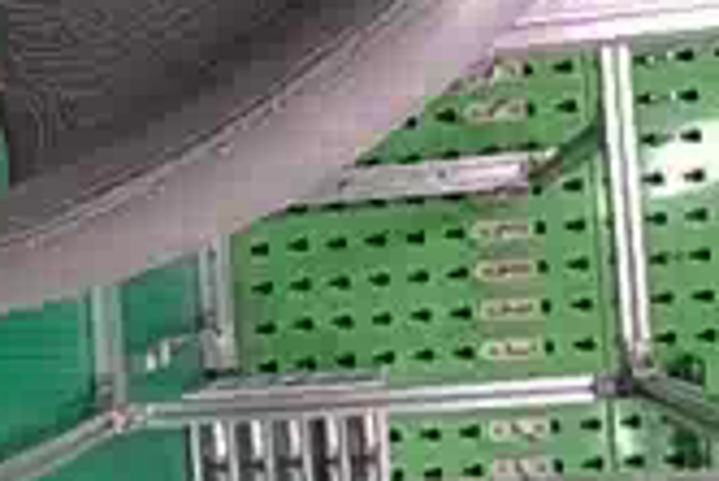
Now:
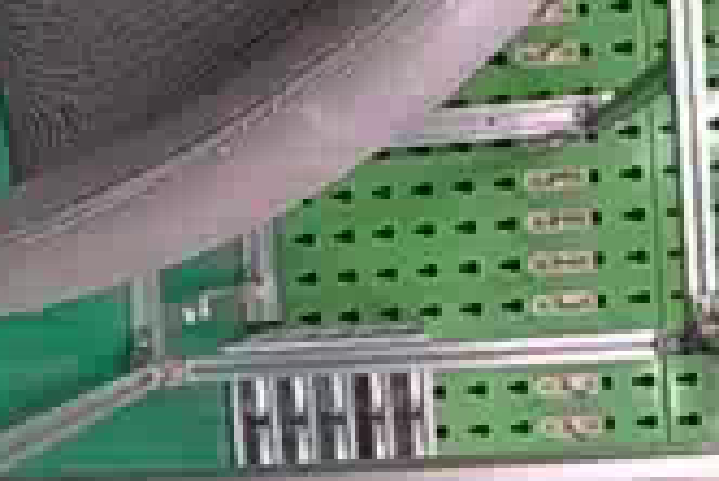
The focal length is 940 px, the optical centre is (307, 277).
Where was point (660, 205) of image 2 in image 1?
[602, 255]
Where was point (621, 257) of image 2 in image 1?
[566, 305]
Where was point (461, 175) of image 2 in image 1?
[413, 226]
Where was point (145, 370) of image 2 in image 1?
[107, 415]
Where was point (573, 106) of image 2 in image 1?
[519, 161]
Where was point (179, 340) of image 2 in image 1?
[140, 387]
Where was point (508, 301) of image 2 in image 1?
[459, 348]
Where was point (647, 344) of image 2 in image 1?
[588, 388]
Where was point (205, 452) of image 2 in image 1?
out of view
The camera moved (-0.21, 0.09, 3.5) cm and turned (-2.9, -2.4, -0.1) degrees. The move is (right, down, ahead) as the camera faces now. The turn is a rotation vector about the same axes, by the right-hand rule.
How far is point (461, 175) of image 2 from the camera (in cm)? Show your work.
In image 1: (413, 226)
Lens distortion: small
With the camera's turn undone = (413, 226) rotated by (2.9, 2.4, 0.1) degrees = (454, 178)
Disparity in x = 454 − 461 = -7 px, too small to triangulate
Depth ≈ 114.4 cm
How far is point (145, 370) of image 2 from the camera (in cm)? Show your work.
In image 1: (107, 415)
Lens distortion: small
With the camera's turn undone = (107, 415) rotated by (2.9, 2.4, 0.1) degrees = (149, 365)
Disparity in y = 365 − 370 = -5 px, too small to triangulate
Depth ≈ 70.7 cm
